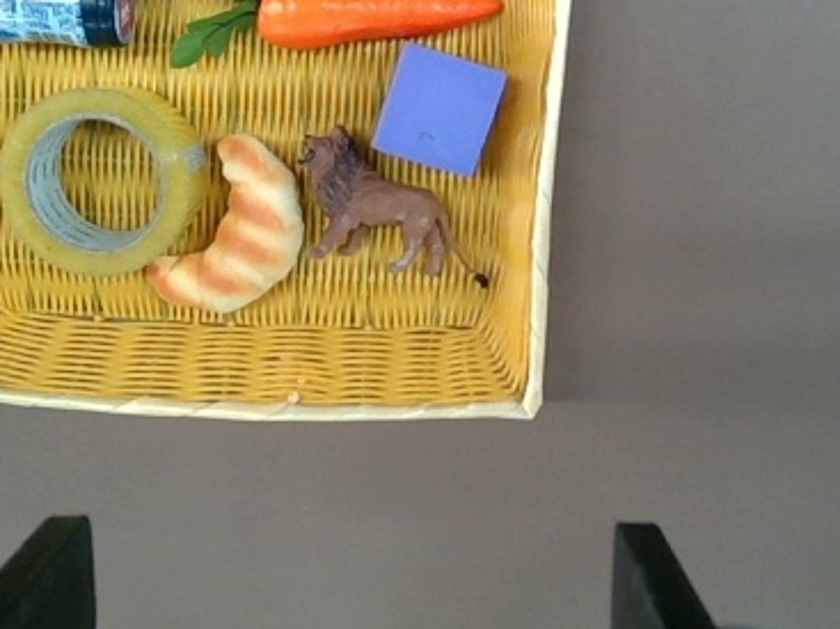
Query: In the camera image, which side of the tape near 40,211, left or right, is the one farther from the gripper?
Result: left
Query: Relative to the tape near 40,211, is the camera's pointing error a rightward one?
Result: yes
